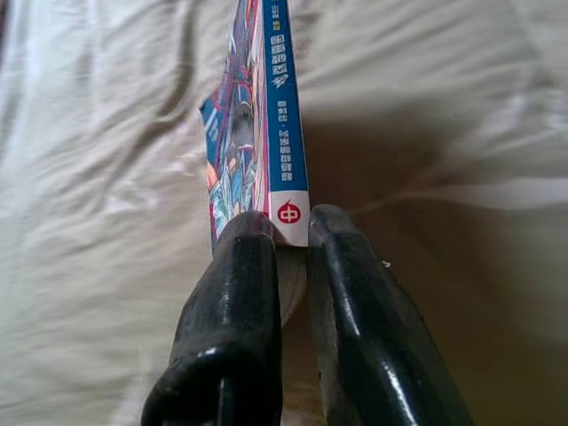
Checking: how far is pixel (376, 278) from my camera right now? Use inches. 2.5 in
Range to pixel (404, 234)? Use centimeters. 19.5 cm
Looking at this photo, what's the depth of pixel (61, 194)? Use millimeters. 387 mm
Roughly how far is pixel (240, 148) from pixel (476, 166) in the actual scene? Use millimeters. 127 mm
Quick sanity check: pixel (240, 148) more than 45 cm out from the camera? Nope
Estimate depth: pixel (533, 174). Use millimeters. 174 mm
